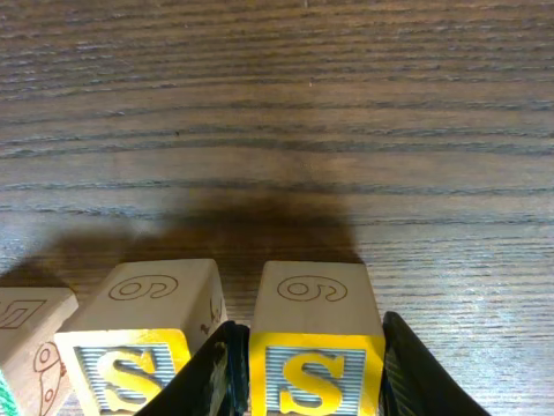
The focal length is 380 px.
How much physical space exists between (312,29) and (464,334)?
0.101 metres

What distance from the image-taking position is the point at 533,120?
9.0 centimetres

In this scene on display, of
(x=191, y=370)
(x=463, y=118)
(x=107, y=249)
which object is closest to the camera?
(x=191, y=370)

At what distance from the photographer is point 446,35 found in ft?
0.281

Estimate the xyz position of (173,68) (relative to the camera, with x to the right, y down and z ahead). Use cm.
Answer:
(-2.5, -3.5, 9.5)

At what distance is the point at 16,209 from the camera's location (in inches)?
4.47

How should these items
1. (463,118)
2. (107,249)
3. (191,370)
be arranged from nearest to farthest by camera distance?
(191,370) → (463,118) → (107,249)

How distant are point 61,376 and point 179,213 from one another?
5.8 cm

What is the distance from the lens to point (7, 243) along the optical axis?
118 millimetres

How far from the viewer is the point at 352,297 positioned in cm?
9.0

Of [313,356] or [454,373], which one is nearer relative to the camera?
[313,356]

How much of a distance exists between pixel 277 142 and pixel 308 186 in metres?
0.015

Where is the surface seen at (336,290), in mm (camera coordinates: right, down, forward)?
(15, 21, 93)

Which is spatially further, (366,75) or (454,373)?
(454,373)

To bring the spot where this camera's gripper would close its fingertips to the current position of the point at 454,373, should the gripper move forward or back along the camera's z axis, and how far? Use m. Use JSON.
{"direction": "forward", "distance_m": 0.026}

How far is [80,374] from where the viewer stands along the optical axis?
0.090 metres

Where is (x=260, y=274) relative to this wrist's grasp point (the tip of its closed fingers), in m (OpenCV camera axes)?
(-0.010, -0.014, 0.018)

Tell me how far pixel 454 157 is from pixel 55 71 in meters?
0.105

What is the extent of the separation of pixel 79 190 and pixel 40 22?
0.140ft

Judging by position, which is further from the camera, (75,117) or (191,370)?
(75,117)

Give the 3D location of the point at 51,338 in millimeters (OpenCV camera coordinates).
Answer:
(-63, 36, 108)

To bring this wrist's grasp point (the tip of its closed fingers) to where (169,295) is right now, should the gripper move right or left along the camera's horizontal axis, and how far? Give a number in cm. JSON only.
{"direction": "left", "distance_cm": 3.2}

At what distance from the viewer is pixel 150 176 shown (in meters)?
0.106

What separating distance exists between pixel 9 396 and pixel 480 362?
135mm

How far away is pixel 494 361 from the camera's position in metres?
0.118

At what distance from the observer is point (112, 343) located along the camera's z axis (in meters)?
0.086

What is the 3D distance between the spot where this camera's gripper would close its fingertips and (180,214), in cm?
4.8
